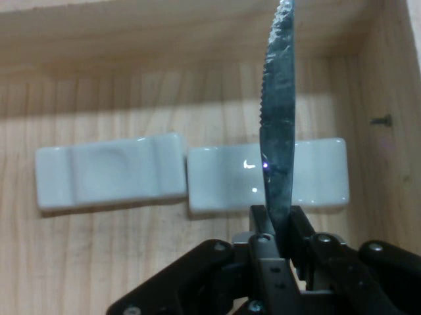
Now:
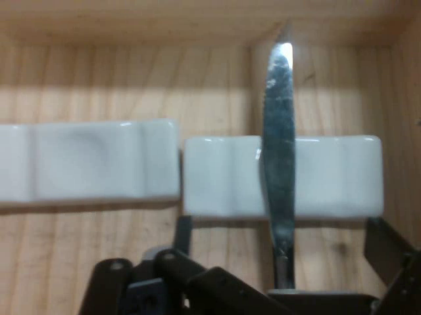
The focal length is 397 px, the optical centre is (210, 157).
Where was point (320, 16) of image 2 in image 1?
hidden
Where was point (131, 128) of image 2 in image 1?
[146, 143]
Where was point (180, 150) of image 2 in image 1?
[185, 158]
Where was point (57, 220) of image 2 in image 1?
[94, 218]
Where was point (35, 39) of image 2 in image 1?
[66, 75]
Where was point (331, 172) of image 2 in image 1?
[306, 167]
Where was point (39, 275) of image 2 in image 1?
[84, 261]
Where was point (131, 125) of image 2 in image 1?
[145, 139]
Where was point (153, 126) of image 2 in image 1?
[162, 140]
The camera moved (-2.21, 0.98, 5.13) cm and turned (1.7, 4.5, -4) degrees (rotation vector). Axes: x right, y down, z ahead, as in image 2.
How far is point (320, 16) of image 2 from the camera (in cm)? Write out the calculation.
In image 1: hidden, so can't triangulate
Depth: about 21.7 cm
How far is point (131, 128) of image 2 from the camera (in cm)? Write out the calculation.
In image 1: (146, 143)
Lens distortion: small
Without the rotation = (146, 143) rotated by (-1.7, -4.5, 4) degrees = (114, 149)
Parallax in y = 149 - 128 = 21 px
Pixels from centre = 149 - 157 = -8 px
Depth = (focal length * move down - pixels from centre * move ahead) / parallax = (397 * 0.98 - (-8) * 5.13) / 21 = (389.06 - (-41.04)) / 21 = 430.1 / 21 = 20.5 cm
